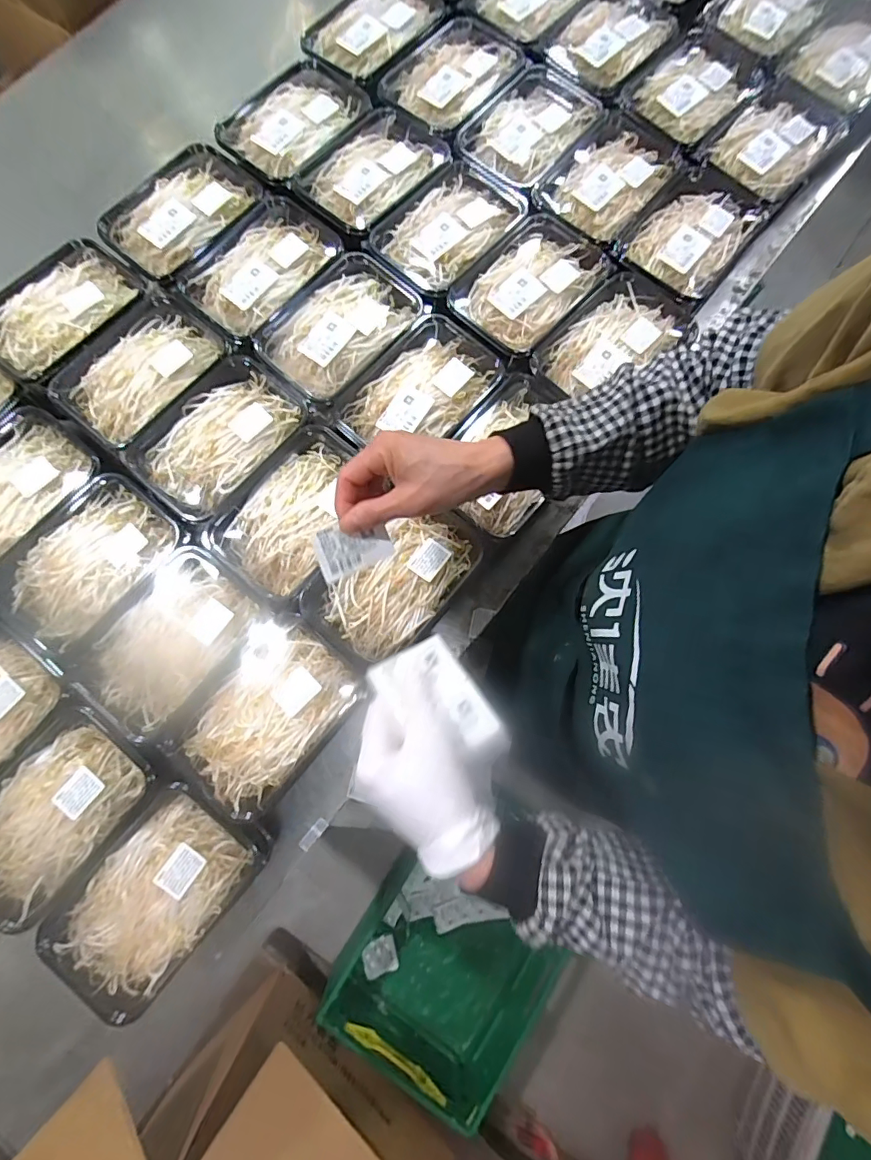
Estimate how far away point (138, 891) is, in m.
0.440
